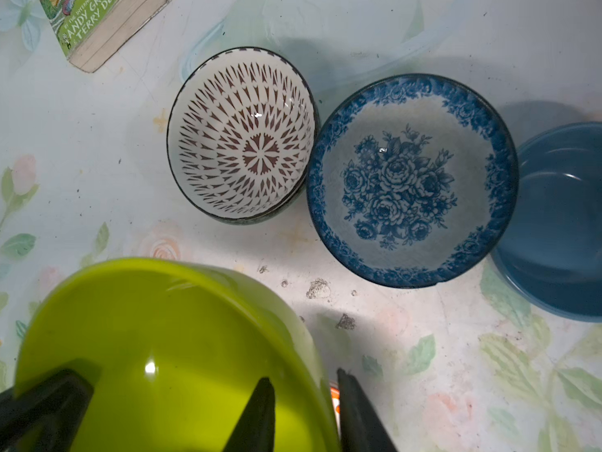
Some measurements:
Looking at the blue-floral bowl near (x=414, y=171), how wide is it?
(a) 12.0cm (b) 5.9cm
(a)
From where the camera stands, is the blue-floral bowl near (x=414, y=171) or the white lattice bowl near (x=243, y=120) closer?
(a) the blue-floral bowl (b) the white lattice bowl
(a)
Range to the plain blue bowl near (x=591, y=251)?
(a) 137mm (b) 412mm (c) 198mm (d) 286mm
(c)
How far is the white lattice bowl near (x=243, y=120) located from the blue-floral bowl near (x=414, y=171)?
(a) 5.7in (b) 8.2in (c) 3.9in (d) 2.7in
(a)
